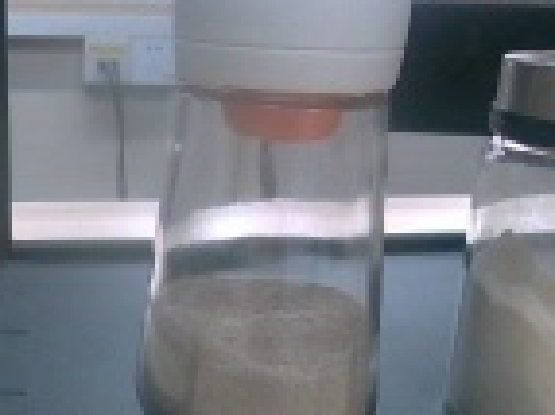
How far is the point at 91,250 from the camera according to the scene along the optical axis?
42.7 cm

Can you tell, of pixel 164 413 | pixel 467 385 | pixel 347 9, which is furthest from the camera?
pixel 467 385

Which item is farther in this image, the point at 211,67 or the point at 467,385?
the point at 467,385

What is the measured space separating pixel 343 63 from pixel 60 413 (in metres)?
0.14

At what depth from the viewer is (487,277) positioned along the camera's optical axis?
0.943 feet

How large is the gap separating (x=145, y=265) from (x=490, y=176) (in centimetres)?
19.3

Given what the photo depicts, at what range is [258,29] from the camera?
0.21 metres

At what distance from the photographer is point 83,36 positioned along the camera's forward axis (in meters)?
1.65

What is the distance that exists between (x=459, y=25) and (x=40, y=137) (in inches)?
33.74

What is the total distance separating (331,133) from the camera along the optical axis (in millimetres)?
233

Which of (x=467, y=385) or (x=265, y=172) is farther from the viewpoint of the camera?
(x=467, y=385)

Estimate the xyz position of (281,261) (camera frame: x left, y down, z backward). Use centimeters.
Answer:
(0.0, 1.5, -23.7)

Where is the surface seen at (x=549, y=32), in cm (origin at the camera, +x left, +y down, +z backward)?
(-34.1, -22.2, -118.3)

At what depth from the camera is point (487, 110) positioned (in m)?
1.24

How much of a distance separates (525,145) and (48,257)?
241mm

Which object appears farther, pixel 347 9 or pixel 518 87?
pixel 518 87

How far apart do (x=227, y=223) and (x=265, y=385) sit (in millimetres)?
47

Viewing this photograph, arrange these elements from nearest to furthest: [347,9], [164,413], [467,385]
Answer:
[347,9] → [164,413] → [467,385]

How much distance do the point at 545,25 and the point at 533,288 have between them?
97.1cm

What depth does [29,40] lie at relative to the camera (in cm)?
161.0

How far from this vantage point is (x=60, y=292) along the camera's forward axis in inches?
14.93

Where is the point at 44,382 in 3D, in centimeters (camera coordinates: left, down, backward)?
(8.4, 6.3, -29.2)

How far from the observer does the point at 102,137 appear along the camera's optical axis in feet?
5.55
